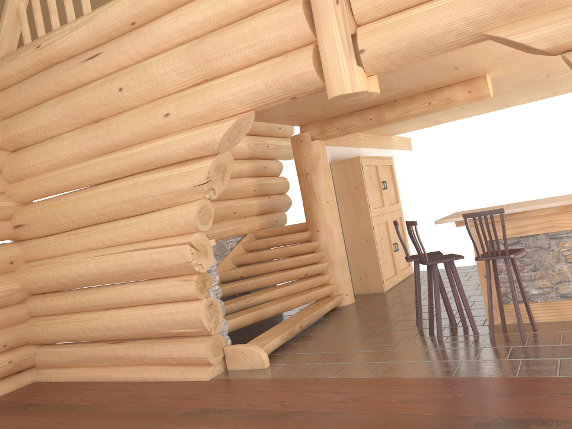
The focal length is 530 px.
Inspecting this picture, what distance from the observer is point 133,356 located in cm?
637

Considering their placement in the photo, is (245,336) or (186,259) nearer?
(186,259)

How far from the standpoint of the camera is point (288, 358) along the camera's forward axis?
6089mm

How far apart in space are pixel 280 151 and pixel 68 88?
14.9ft

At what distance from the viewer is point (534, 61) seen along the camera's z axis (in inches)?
275

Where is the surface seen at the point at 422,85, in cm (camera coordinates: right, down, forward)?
(188, -177, 723)

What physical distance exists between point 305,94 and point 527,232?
281 centimetres

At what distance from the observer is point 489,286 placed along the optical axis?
5317mm

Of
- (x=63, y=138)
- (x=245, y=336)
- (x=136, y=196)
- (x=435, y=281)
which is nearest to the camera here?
(x=435, y=281)

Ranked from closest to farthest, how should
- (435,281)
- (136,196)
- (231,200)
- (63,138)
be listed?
(435,281)
(136,196)
(63,138)
(231,200)

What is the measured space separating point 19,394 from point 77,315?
3.92ft

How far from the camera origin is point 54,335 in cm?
703

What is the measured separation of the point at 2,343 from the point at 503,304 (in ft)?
20.8

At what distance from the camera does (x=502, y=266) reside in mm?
5876

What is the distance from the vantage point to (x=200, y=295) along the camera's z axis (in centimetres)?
584

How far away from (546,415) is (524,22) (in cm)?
287

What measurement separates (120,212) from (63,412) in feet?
7.57

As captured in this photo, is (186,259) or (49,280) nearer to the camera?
(186,259)

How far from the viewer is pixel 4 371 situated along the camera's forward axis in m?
6.93

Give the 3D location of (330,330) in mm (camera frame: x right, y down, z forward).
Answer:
(600, 1558, 7043)

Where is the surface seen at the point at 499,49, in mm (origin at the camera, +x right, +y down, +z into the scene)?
(2427, -1871, 5975)

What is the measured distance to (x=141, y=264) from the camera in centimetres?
608

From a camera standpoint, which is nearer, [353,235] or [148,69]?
[148,69]
